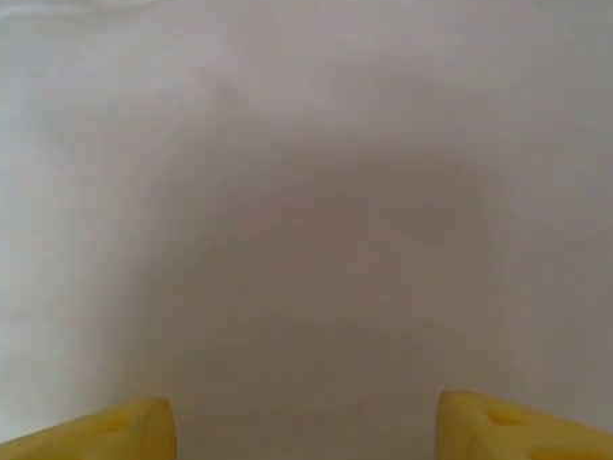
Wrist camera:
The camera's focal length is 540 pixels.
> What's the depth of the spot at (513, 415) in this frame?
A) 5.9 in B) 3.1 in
B
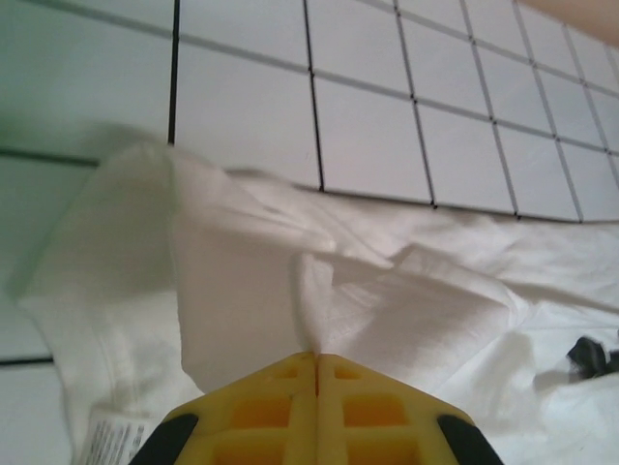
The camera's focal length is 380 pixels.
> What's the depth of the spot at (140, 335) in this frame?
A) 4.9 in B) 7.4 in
B
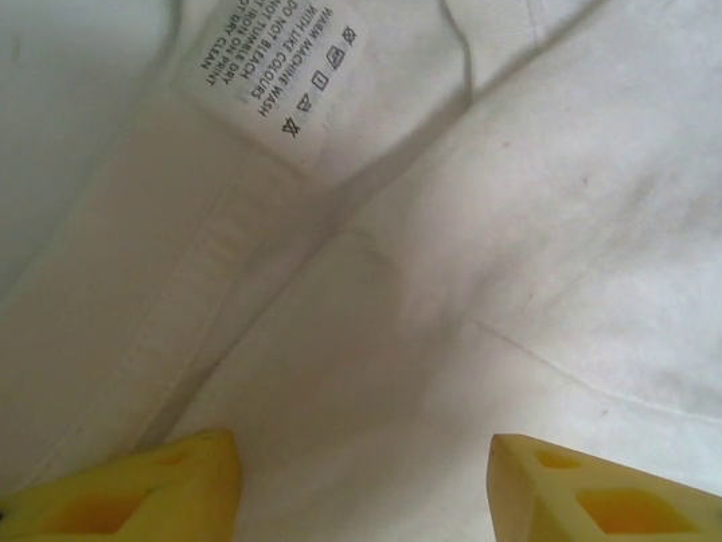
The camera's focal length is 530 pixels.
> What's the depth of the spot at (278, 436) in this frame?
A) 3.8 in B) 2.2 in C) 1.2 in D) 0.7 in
A
